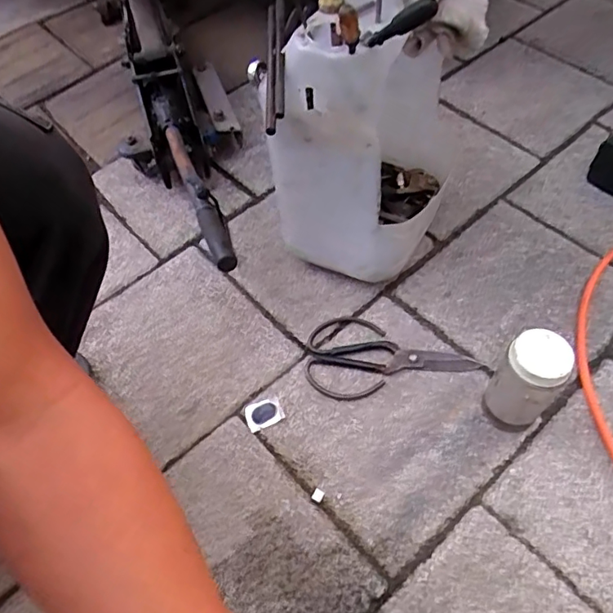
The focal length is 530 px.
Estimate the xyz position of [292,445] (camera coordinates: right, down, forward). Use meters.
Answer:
(-0.016, 0.155, 0.593)

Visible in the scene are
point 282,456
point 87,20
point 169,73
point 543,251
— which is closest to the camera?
point 282,456

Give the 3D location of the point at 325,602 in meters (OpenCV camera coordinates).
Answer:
(0.018, 0.281, 0.502)

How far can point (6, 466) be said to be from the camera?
270 mm

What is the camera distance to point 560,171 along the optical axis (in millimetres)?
772

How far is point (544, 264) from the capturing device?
692 mm

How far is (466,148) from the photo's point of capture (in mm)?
793

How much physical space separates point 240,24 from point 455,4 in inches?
27.93

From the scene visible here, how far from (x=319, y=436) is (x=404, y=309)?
195 millimetres

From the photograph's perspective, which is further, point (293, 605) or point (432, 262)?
point (432, 262)

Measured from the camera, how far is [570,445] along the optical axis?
1.853ft

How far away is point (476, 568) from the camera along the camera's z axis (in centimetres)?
50.6

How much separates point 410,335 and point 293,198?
0.218 m

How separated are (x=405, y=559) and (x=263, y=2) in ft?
3.022

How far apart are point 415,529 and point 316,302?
0.285m

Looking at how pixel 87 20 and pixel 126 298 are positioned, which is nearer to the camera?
pixel 126 298

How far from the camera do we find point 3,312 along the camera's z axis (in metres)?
0.271

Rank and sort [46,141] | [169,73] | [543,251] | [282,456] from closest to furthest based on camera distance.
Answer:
[46,141] → [282,456] → [543,251] → [169,73]

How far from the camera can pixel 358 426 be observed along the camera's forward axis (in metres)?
0.595

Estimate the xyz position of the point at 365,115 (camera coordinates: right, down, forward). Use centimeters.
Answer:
(5.2, -16.9, 47.0)

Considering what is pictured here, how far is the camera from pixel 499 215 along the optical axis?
753 mm

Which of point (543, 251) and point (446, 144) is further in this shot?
point (446, 144)

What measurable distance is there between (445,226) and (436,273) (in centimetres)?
8.5
